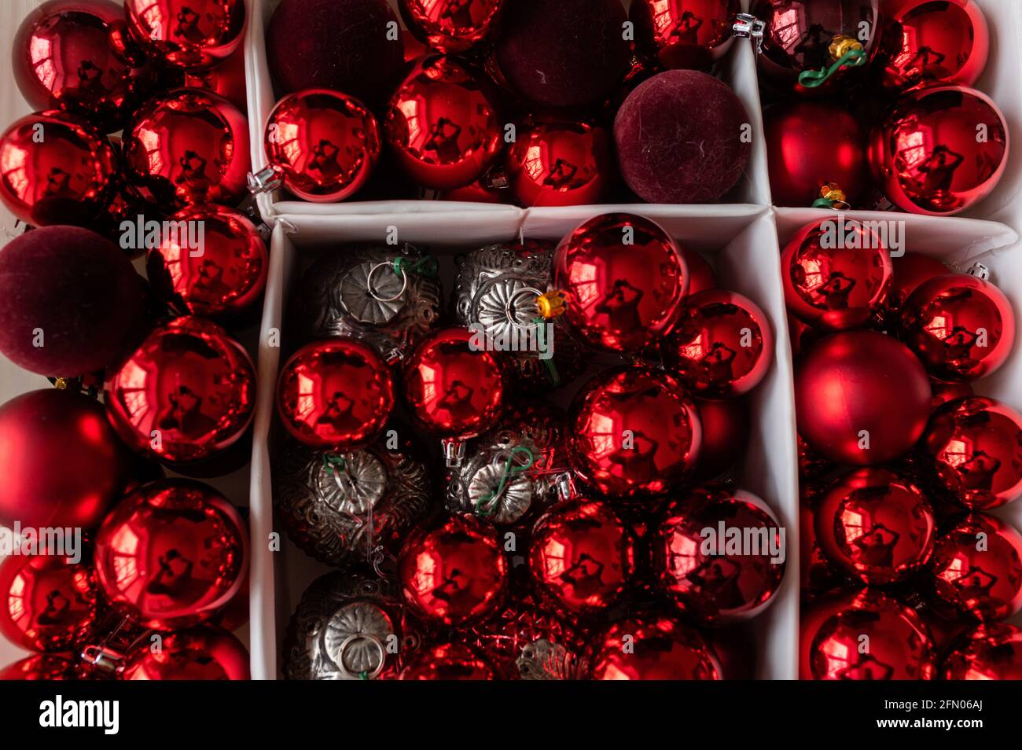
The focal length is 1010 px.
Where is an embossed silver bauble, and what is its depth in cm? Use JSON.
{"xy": [351, 498], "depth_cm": 42.7}
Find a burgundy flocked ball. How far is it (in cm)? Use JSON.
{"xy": [681, 138], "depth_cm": 44.0}
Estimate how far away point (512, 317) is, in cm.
43.8
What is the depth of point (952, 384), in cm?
47.4
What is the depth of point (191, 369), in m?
0.393
